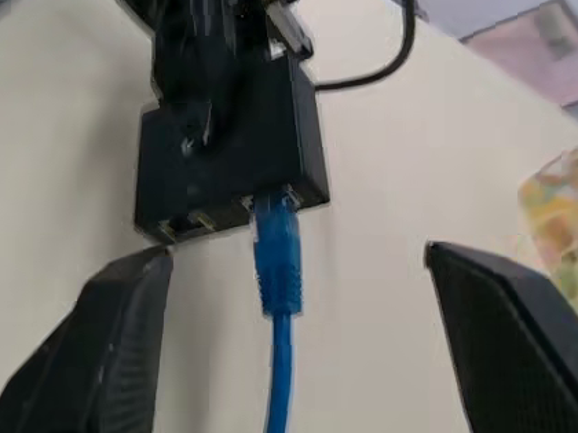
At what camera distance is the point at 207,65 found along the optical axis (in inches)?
6.34

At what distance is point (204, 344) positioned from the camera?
228mm

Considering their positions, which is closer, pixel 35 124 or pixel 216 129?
pixel 216 129

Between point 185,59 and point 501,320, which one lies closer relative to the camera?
point 501,320

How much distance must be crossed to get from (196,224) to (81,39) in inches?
7.56

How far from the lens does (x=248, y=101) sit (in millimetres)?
165

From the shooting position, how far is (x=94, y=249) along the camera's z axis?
224mm

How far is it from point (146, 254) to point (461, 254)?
0.174 feet

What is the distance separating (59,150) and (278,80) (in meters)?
0.133

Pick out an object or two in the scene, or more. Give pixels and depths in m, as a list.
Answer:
- box [227,151]: 0.161 m

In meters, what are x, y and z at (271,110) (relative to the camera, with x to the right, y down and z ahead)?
(-0.005, -0.031, 0.161)

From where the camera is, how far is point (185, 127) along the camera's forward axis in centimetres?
16.5

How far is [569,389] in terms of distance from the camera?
0.063 meters

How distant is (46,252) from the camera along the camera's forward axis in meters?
0.210

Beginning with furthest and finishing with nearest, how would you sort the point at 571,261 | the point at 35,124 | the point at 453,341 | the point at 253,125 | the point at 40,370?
1. the point at 571,261
2. the point at 35,124
3. the point at 253,125
4. the point at 453,341
5. the point at 40,370

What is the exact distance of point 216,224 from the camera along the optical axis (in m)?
0.168

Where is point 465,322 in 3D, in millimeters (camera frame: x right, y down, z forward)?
(28, 17, 88)

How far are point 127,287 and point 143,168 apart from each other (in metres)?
0.103
